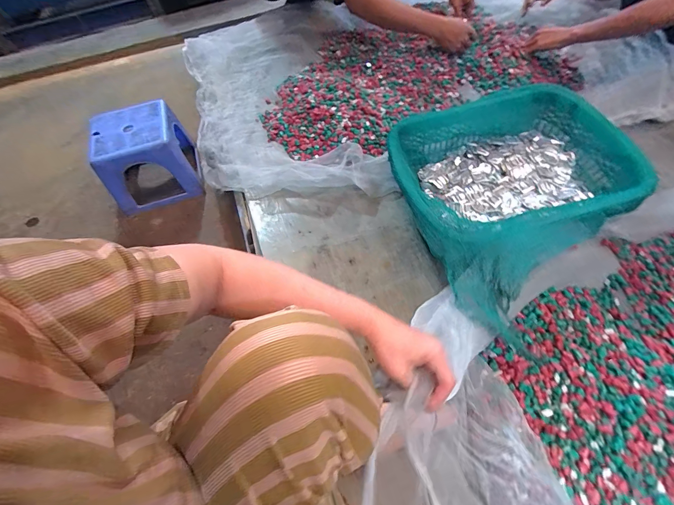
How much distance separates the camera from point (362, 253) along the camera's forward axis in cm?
76.2

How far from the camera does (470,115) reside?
29.66 inches

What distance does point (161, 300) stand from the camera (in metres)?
0.252

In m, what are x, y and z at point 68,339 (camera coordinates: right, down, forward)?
(-0.141, 0.046, 0.175)

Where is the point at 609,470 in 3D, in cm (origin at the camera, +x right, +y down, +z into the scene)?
(40.7, 32.5, 49.7)

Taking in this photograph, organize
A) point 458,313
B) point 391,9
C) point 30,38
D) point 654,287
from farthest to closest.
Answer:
point 30,38, point 391,9, point 654,287, point 458,313

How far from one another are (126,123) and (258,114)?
36.7 centimetres

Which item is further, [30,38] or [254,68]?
[30,38]

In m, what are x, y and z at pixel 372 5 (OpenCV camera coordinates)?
(0.122, -0.856, 1.154)

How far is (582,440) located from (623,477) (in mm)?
60

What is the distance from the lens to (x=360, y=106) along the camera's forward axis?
940 millimetres

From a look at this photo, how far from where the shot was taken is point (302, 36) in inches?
46.67

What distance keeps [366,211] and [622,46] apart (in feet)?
3.404

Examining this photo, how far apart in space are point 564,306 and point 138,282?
0.718 m

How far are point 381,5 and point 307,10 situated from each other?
0.271 meters

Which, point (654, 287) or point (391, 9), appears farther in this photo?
point (391, 9)

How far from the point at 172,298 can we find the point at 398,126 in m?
0.637

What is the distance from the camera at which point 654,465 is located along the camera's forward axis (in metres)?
0.497

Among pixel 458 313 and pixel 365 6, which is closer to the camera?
pixel 458 313

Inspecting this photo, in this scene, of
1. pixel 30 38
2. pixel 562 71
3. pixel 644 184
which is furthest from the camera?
pixel 30 38

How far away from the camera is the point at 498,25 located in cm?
112.3

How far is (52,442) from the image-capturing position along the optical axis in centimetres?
16.6

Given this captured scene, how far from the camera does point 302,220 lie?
809mm
